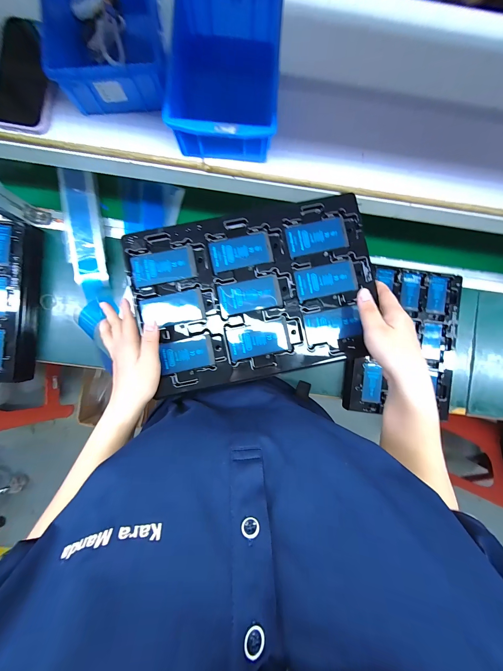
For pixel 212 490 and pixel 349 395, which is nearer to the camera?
pixel 212 490

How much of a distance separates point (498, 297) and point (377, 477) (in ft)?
2.149

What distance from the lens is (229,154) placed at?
0.353m

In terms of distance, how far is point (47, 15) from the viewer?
310 mm

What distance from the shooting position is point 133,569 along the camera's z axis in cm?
15.9

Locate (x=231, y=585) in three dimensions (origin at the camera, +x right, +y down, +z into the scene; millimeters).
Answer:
(-12, 149, 154)

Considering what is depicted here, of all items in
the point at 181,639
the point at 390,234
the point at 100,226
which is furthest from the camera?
the point at 390,234

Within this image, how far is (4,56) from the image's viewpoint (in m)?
0.359

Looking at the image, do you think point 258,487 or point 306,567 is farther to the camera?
point 258,487

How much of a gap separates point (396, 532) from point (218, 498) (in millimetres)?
127

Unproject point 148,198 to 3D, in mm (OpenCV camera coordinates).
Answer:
(-232, -308, 582)

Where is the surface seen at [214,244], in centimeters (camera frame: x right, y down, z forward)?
(-5.1, -12.6, 36.0)

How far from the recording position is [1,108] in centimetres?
37.5

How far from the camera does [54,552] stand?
0.180 m

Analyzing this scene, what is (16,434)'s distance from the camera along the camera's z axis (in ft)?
4.101

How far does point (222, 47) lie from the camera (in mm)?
378

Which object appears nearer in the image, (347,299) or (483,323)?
(347,299)

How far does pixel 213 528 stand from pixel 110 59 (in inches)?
21.70

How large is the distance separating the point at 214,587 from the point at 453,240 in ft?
3.864

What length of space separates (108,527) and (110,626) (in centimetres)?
5.0

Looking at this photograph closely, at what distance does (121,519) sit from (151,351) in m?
0.180

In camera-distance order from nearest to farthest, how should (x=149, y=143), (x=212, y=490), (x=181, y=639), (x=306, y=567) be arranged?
(x=181, y=639) < (x=306, y=567) < (x=212, y=490) < (x=149, y=143)

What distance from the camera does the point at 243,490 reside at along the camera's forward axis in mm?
194
